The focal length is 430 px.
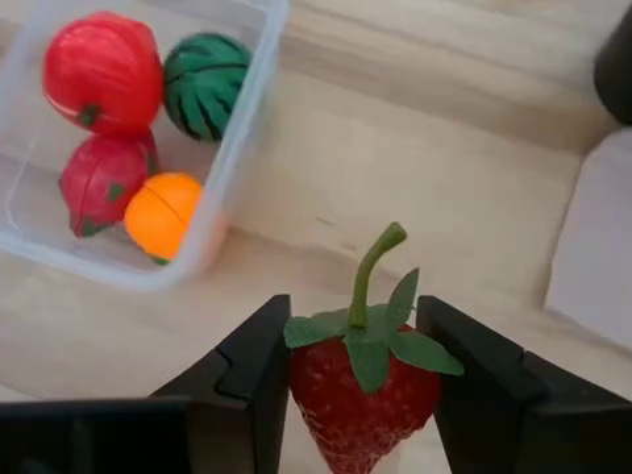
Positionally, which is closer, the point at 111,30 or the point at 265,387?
the point at 265,387

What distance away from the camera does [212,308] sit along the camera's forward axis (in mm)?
268

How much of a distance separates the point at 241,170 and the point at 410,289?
204 mm

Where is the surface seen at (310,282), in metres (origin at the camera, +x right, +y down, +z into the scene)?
(-0.004, 0.029, 0.267)

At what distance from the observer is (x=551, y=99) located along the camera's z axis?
0.280 meters

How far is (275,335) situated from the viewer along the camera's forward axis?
79mm

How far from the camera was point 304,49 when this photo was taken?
0.968ft

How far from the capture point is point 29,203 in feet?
0.938

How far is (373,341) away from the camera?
0.276ft

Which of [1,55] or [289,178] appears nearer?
[289,178]

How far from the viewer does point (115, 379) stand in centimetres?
26.3

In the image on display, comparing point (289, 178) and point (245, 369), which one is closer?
point (245, 369)

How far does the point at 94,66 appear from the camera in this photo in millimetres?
204

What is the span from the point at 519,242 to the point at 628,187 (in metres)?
0.077

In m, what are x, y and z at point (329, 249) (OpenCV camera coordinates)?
(0.009, 0.008, 0.270)

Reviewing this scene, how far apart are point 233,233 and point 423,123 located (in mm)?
144

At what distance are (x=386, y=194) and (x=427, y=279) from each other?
0.197 feet

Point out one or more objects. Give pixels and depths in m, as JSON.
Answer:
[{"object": "red strawberry", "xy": [354, 393], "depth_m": 0.081}, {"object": "pale striped-wood worktop", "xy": [458, 225], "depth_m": 0.269}]
